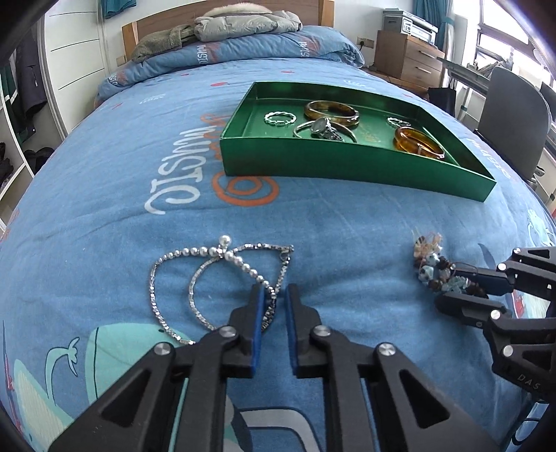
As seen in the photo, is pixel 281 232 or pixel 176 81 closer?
pixel 281 232

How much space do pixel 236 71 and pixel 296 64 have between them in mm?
302

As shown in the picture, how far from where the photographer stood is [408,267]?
0.119 metres

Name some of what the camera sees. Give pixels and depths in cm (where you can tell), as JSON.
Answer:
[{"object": "bedspread", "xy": [104, 208], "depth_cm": 15.4}, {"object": "bracelet", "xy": [438, 271]}, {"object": "green tray", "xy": [347, 167], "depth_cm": 15.8}, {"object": "grey chair", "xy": [514, 115]}, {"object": "wooden cabinet", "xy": [406, 58]}]

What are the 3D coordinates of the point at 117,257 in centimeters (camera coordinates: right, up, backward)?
(-11.5, -1.7, -12.4)

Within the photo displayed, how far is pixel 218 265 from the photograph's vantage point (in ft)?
0.405

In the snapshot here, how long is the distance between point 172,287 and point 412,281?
0.149m

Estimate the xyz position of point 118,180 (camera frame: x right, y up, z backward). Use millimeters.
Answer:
(-169, 58, -179)

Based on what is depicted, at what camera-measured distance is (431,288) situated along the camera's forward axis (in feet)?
0.350

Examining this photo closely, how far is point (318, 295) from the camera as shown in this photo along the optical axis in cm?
11.3

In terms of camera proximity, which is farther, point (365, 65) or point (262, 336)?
point (365, 65)

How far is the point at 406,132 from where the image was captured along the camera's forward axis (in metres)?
0.220

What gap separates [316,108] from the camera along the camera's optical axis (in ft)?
0.874

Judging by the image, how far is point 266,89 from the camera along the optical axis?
0.285 metres

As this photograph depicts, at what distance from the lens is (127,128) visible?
0.926ft

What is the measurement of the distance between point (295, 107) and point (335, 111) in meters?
0.060

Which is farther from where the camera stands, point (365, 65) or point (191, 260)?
point (365, 65)

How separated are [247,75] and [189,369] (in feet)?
2.113
